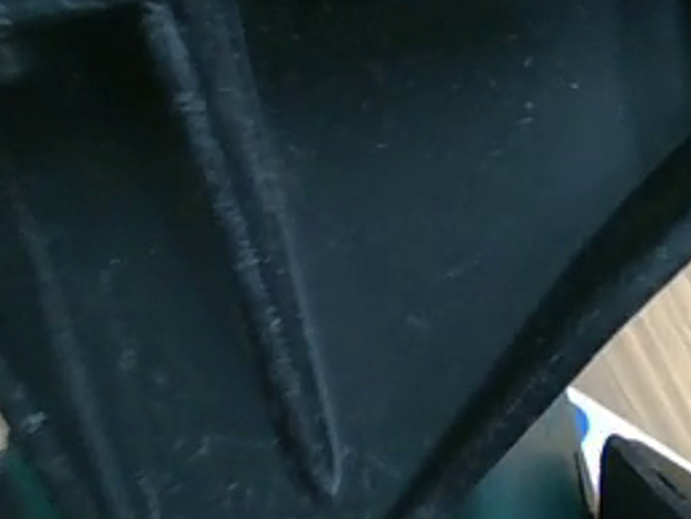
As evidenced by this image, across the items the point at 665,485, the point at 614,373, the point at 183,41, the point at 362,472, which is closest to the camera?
the point at 183,41

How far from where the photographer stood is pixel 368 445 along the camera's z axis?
0.092 meters

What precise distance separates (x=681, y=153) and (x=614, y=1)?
12 millimetres

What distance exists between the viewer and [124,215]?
3.34 inches

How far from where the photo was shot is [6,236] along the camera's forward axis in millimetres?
84

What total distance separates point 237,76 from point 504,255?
0.025m

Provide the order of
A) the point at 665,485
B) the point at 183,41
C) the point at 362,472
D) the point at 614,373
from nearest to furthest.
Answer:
1. the point at 183,41
2. the point at 362,472
3. the point at 665,485
4. the point at 614,373

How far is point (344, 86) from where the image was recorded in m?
0.078

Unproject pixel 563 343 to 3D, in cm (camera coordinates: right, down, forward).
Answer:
(1.7, 0.7, 8.2)

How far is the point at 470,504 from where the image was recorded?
105mm

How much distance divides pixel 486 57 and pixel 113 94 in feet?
0.091

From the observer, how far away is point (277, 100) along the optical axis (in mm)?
79

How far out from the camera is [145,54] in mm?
79

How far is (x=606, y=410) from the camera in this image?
0.355m

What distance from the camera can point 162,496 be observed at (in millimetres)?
97

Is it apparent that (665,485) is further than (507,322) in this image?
Yes

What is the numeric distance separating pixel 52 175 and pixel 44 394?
0.062 ft

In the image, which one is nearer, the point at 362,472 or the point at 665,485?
the point at 362,472

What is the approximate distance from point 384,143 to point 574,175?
1.4cm

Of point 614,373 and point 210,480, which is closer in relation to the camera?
point 210,480

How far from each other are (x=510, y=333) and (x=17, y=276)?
0.040 meters

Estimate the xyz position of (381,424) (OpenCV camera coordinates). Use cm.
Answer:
(0.3, 1.4, 9.1)

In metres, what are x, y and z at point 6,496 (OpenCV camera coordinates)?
(-0.044, 0.031, 0.136)
